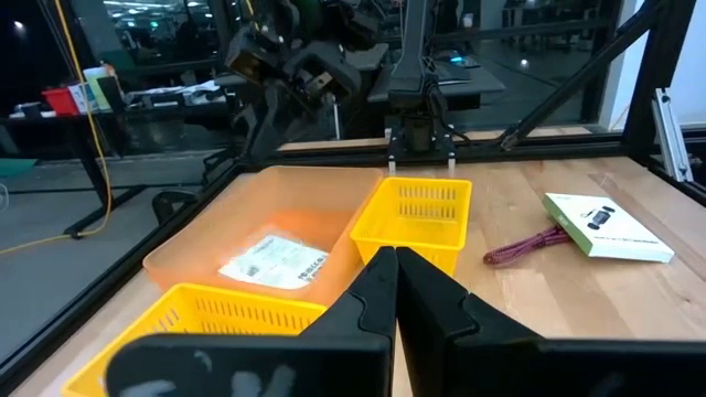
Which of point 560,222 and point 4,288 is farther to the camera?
point 4,288

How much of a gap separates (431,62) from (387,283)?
1.926ft

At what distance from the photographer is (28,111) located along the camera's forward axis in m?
2.13

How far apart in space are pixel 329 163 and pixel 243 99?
0.49 m

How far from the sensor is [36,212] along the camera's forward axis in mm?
2856

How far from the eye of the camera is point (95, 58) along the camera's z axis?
3.26 m

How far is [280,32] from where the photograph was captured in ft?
1.08

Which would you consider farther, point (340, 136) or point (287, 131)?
point (340, 136)

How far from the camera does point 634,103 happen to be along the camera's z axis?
571mm

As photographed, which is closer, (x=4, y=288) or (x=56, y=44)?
(x=4, y=288)

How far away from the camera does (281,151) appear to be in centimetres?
76.4

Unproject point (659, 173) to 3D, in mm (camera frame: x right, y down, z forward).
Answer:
(463, -44, 540)

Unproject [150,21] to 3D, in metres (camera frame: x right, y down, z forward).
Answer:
(-1.827, -1.605, 3.138)

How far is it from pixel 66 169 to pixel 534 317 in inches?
186.19

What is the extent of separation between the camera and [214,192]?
2.036 ft

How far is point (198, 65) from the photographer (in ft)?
10.61

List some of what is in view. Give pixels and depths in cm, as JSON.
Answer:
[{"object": "card", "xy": [274, 263], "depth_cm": 40.2}]

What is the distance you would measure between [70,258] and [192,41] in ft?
6.82
